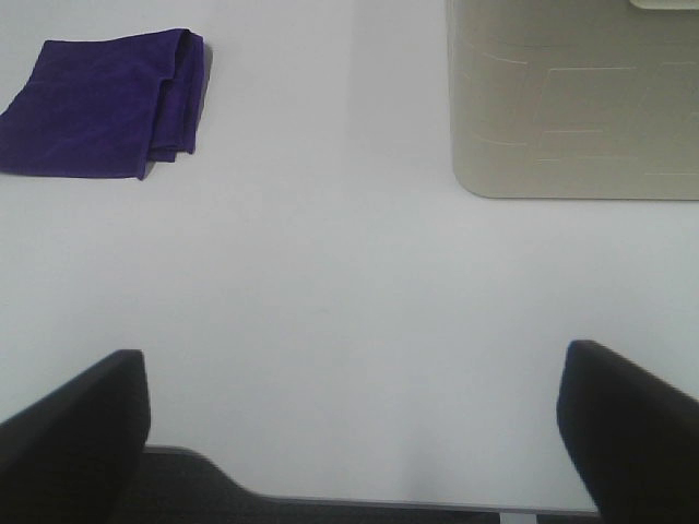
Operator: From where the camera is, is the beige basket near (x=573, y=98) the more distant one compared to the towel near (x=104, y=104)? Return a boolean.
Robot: false
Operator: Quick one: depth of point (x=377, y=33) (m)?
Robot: 0.559 m
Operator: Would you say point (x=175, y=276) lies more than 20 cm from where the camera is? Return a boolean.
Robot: true
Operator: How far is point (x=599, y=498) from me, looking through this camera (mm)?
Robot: 107 mm
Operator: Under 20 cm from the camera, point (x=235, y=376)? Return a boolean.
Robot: false
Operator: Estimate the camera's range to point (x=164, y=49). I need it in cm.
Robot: 52.3 cm
